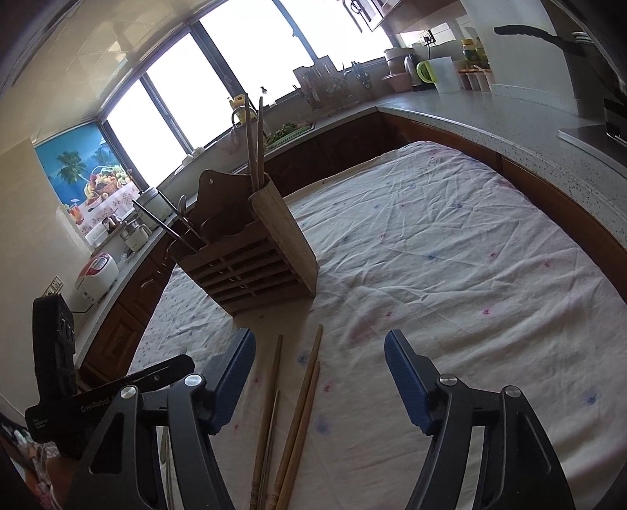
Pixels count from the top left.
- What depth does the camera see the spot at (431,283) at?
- 21.8 centimeters
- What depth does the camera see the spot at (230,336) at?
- 30.3 centimeters
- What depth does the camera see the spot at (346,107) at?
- 129.1 centimeters
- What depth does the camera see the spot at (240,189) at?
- 26.4 centimeters
